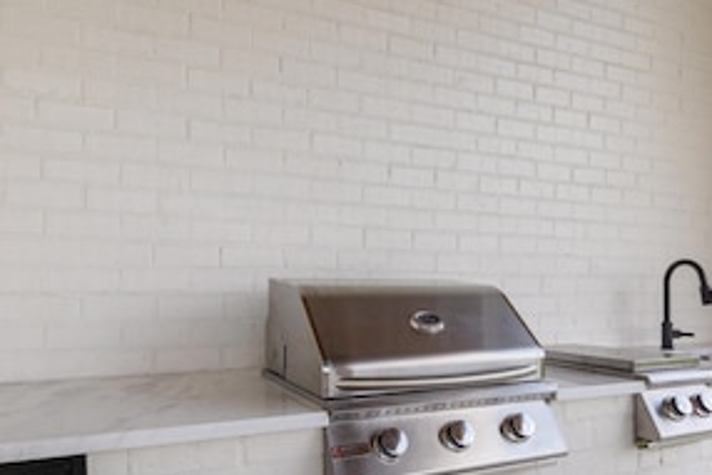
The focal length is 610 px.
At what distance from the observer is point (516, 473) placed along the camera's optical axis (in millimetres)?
1761

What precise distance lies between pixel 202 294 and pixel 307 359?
66cm

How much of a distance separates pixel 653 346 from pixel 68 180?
2.83 m

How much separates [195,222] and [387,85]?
101 cm

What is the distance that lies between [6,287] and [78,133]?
1.87 ft

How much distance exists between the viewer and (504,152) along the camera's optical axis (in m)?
2.88

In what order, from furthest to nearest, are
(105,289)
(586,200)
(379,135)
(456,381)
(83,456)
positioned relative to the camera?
(586,200)
(379,135)
(105,289)
(456,381)
(83,456)

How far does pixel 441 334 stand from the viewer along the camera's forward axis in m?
1.81

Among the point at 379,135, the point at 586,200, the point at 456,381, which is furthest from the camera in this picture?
the point at 586,200

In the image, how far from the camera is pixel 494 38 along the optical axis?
9.59ft

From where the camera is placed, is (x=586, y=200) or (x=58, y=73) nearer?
(x=58, y=73)

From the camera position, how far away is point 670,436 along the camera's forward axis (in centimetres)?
197

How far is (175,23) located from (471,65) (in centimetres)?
131

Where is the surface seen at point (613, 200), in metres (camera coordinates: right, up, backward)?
(1.30, 0.17, -3.16)

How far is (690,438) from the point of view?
2054 millimetres

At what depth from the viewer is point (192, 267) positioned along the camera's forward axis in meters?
2.21

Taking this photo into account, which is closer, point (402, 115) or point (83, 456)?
point (83, 456)

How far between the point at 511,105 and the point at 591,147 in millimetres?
516

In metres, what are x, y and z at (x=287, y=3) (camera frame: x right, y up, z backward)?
(-0.27, 0.90, -2.48)

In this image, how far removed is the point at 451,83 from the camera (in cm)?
279

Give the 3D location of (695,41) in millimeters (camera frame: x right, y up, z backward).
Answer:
(1871, 1057, -3549)

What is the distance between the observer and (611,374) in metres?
2.15
